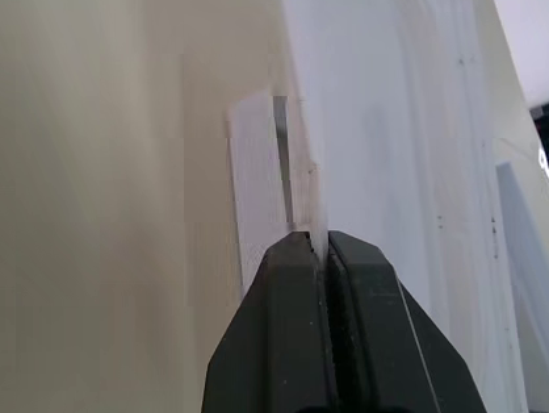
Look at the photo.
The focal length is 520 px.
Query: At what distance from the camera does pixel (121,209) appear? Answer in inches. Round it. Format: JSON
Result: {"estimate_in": 5}
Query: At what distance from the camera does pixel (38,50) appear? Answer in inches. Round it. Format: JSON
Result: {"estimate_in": 5}
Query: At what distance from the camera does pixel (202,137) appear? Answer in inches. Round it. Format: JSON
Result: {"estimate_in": 7}
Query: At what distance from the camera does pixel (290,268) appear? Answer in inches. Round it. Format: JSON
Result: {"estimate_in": 3}
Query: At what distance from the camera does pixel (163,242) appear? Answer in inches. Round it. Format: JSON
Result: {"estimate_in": 6}
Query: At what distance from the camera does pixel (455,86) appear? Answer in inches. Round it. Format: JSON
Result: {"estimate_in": 7}
